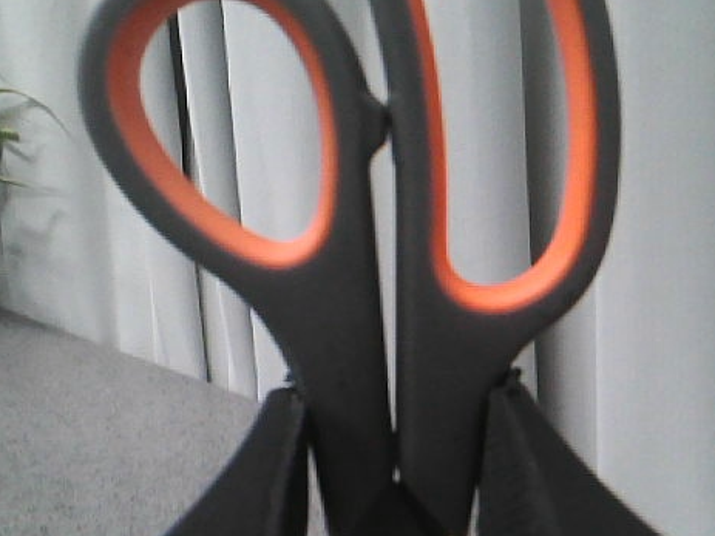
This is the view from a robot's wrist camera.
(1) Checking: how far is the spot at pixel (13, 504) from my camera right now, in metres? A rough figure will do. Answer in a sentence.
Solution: The estimated depth of the spot at pixel (13, 504) from the camera is 0.54 metres.
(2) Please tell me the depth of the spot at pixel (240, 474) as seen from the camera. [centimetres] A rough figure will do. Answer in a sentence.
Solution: In this image, the depth of the spot at pixel (240, 474) is roughly 9 centimetres.
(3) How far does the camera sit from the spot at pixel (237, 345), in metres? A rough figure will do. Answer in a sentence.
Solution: In camera coordinates, the spot at pixel (237, 345) has a depth of 0.68 metres.
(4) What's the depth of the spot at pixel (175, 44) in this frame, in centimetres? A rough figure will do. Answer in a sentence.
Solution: The distance from the camera to the spot at pixel (175, 44) is 65 centimetres.
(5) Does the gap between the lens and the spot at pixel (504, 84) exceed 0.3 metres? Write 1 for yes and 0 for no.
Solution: 1
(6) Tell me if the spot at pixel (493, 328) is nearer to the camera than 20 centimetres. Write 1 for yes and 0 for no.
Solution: 1
